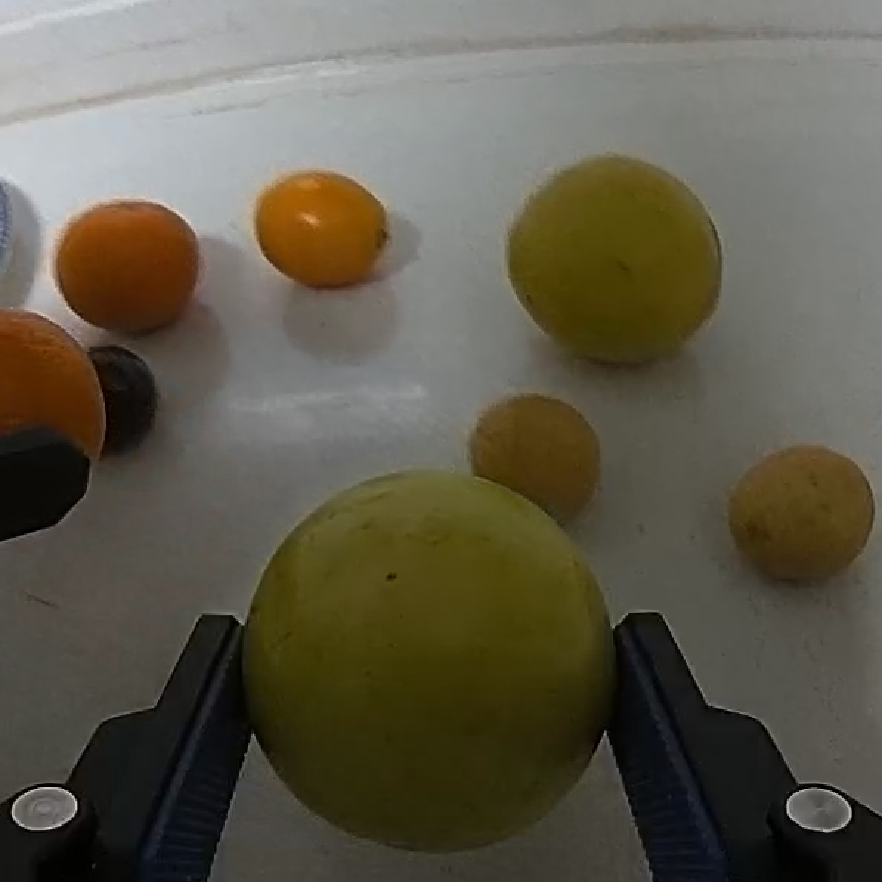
Between the yellow fruit at pixel [534, 443] and the big yellow-green round fruit at pixel [427, 637], the distance is 0.083 m.
Width-wise, the big yellow-green round fruit at pixel [427, 637] comes in at 0.044 m.
In the comparison between the small orange at pixel [132, 257] and the big yellow-green round fruit at pixel [427, 637], the closer to the camera is the big yellow-green round fruit.
